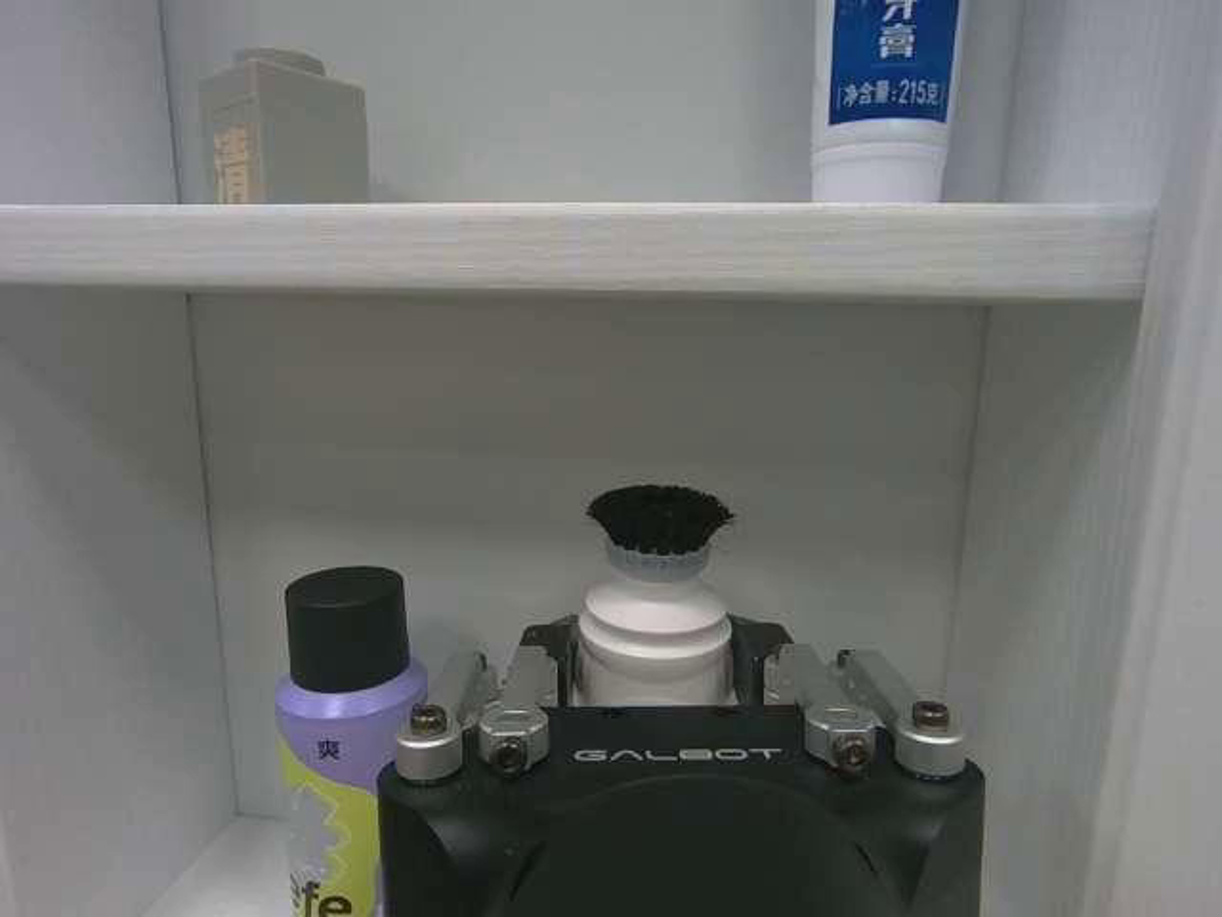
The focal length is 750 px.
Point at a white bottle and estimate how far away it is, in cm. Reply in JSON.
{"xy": [884, 52], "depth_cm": 17.6}
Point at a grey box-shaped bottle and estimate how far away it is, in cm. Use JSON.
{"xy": [287, 132], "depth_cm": 19.3}
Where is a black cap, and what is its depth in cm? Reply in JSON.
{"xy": [346, 610], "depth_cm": 20.8}
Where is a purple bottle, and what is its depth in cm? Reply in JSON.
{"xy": [354, 682], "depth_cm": 21.2}
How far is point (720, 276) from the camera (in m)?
0.149
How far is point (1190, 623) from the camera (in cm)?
12.5
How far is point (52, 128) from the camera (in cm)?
20.4
